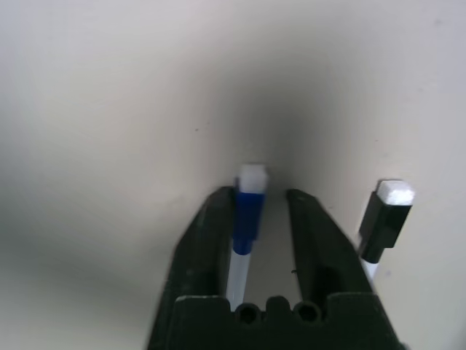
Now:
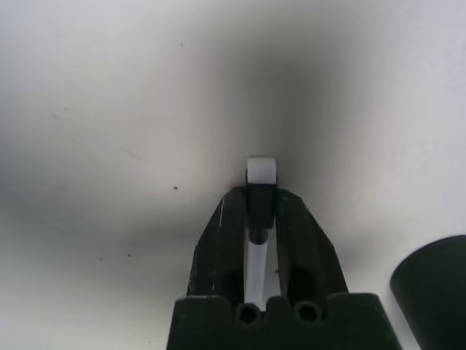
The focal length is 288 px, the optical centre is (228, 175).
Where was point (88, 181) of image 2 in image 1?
[201, 192]
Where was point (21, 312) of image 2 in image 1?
[96, 327]
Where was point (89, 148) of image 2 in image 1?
[211, 160]
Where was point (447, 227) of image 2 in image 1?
out of view
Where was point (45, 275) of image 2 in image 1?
[131, 288]
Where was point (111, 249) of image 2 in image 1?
hidden
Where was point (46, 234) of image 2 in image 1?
[145, 245]
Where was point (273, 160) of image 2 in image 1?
moved
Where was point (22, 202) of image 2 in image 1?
[130, 212]
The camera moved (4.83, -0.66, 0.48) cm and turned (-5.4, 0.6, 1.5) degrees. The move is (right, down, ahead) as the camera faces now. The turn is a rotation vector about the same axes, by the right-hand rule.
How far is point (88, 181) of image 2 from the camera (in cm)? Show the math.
In image 1: (201, 192)
Lens distortion: small
With the camera's turn undone = (201, 192) rotated by (5.4, -0.6, -1.5) degrees = (198, 166)
Disparity in x = 198 - 88 = 110 px
Pixels from centre = 198 - 228 = -30 px
Depth = (focal length * move right - pixels from centre * move ahead) / disparity = (288 * 4.83 - (-30) * 0.48) / 110 = (1391.04 - (-14.4)) / 110 = 1405.44 / 110 = 12.8 cm
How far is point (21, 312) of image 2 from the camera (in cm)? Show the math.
In image 1: (96, 327)
Lens distortion: small
With the camera's turn undone = (96, 327) rotated by (5.4, -0.6, -1.5) degrees = (102, 298)
Disparity in x = 102 - 21 = 81 px
Pixels from centre = 102 - 228 = -126 px
Depth = (focal length * move right - pixels from centre * move ahead) / disparity = (288 * 4.83 - (-126) * 0.48) / 81 = (1391.04 - (-60.48)) / 81 = 1451.52 / 81 = 17.9 cm
